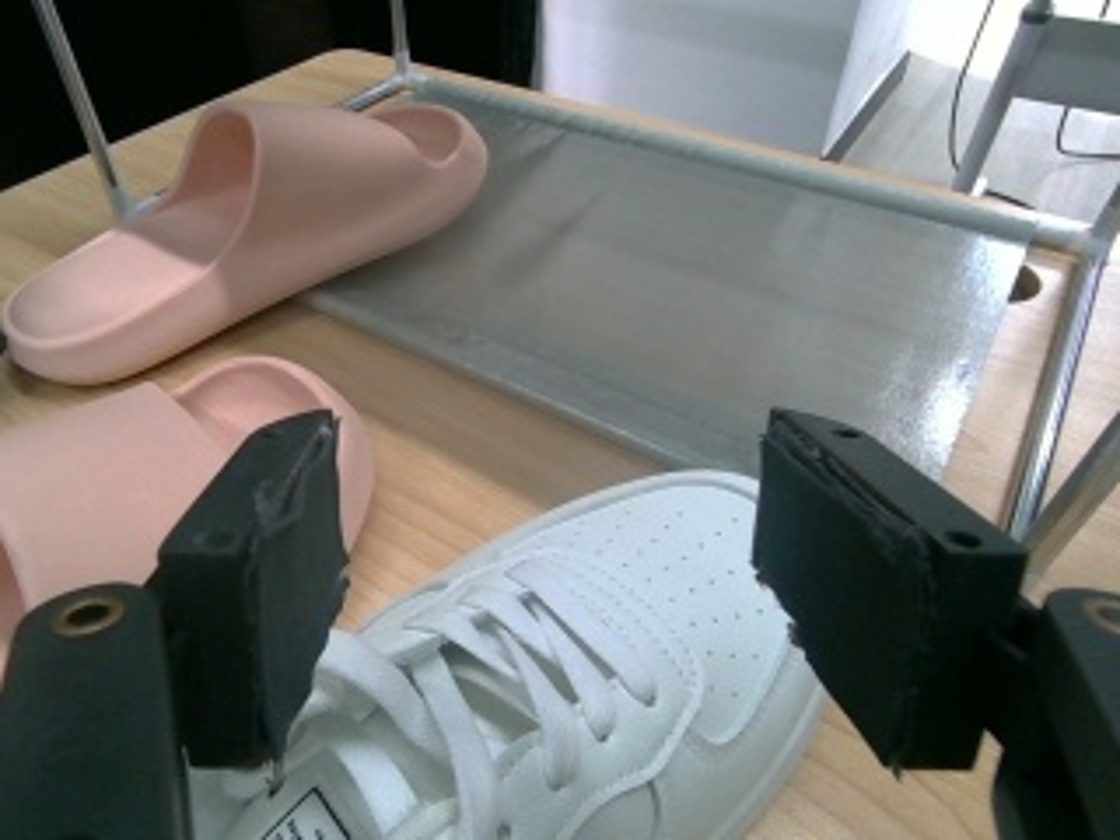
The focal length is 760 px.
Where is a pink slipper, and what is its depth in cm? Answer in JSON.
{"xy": [313, 183], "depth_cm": 35.3}
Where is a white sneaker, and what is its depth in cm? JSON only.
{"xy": [575, 694], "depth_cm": 15.9}
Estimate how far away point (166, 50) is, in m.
1.101
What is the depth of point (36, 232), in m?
0.460
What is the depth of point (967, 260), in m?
0.394
